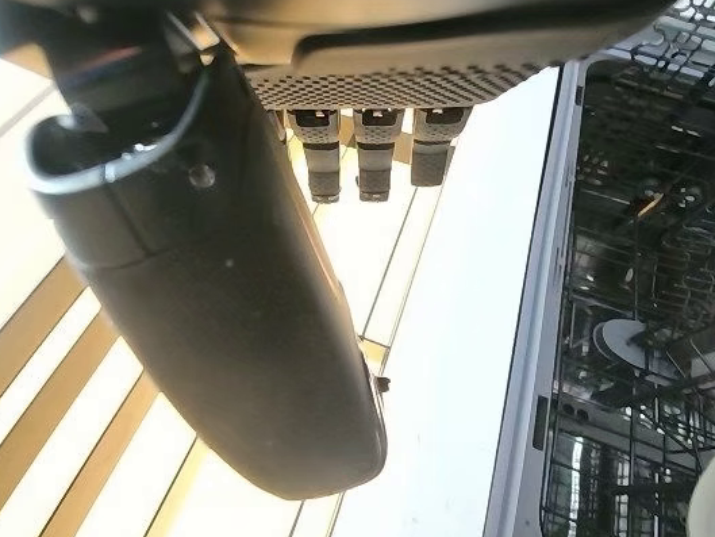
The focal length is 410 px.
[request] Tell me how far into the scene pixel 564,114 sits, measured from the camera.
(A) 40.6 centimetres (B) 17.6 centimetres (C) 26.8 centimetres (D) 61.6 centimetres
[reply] (A) 40.6 centimetres
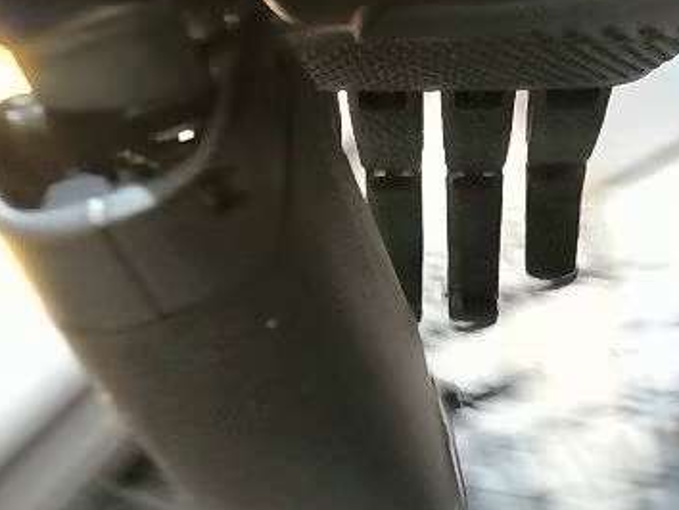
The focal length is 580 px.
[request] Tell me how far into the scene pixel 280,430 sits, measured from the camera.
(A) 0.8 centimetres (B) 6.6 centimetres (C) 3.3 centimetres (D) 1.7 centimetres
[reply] (B) 6.6 centimetres
